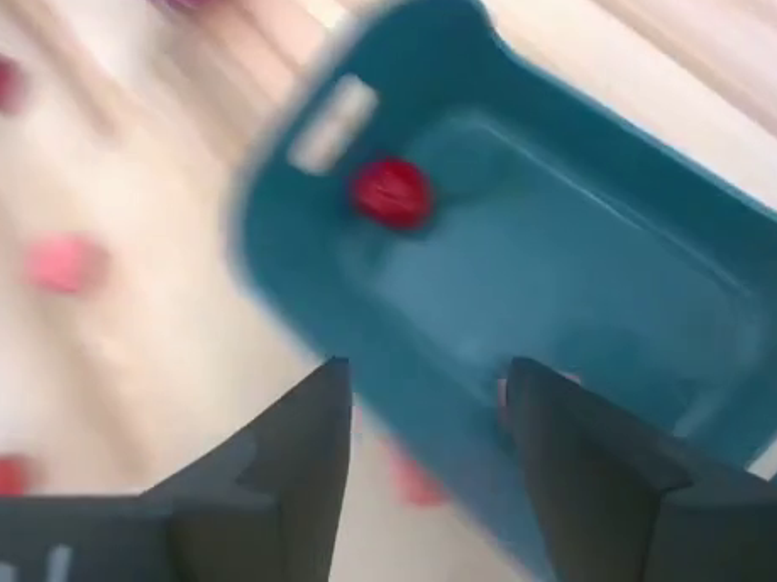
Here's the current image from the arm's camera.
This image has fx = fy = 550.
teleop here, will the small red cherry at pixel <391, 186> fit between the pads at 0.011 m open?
No.

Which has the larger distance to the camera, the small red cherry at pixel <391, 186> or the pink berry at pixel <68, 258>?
pink berry

